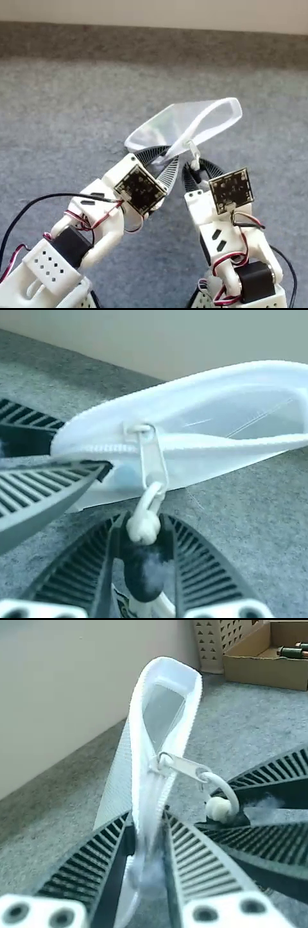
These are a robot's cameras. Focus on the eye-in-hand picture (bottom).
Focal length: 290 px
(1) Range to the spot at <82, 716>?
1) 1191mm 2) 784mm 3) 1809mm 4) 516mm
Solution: 4)
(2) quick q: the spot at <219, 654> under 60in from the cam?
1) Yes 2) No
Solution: 1)
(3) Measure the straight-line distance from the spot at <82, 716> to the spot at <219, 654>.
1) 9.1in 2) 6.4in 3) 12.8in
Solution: 3)
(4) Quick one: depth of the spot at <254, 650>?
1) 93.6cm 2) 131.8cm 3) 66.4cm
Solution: 3)
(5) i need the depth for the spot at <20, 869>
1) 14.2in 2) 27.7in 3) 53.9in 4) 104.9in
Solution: 1)
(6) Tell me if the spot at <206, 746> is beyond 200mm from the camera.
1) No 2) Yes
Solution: 2)
